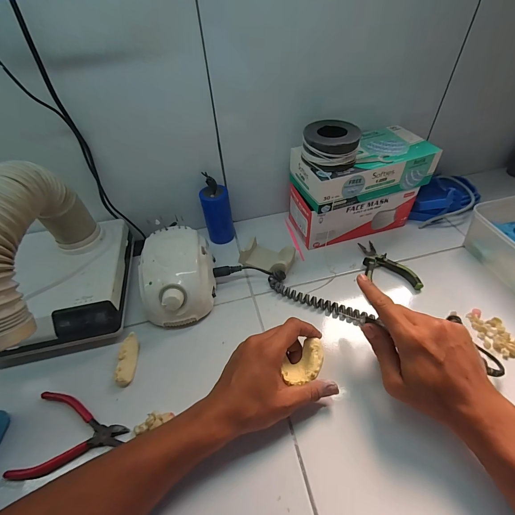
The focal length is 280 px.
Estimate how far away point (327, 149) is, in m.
0.410
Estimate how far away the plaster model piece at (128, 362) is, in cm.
38.6
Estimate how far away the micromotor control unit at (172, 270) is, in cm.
44.4
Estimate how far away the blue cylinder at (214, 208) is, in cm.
51.7
